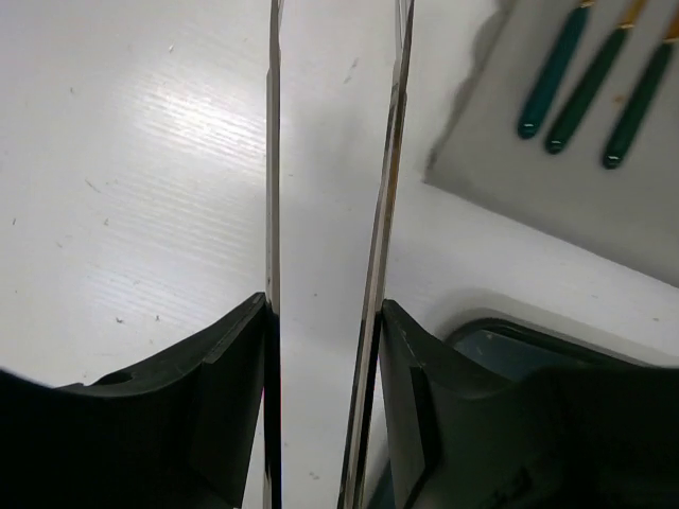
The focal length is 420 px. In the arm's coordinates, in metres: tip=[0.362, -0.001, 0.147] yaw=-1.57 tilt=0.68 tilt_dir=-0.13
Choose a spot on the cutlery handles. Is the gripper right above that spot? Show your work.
Cutlery handles: pixel (587, 92)
Spot straight below the gripper: (310, 241)
Error right in the image ~ 0.176 m
Error up in the image ~ 0.097 m
Image right, in the arm's axes = (cos(yaw), sin(yaw)) = (cos(-1.57), sin(-1.57)) = (0.001, -1.000)
Image up, in the arm's axes = (-sin(yaw), cos(yaw)) = (1.000, 0.001)
Move = error right * image right + error up * image up = 0.176 * (0.001, -1.000) + 0.097 * (1.000, 0.001) = (0.097, -0.176) m
Target = tip + move = (0.362, -0.001) + (0.097, -0.176) = (0.459, -0.177) m
Distance to move = sqrt(0.097**2 + (-0.176)**2) = 0.201 m
Lined up (within 0.02 m)? 0.201 >= 0.02, so no
